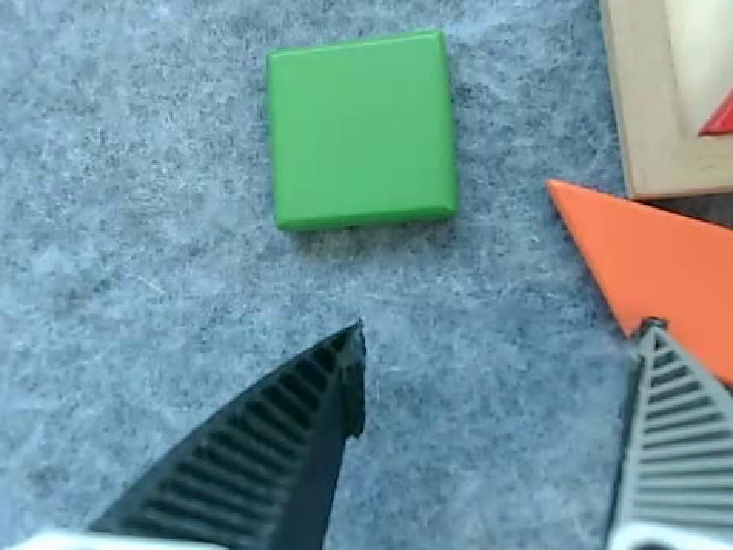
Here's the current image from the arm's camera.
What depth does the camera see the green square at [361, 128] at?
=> 5.0 inches.
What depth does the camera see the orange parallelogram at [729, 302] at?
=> 4.6 inches.
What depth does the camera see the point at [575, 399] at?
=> 5.1 inches.
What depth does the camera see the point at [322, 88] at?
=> 5.1 inches.
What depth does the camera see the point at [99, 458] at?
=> 5.7 inches.
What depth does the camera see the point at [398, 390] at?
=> 5.3 inches.
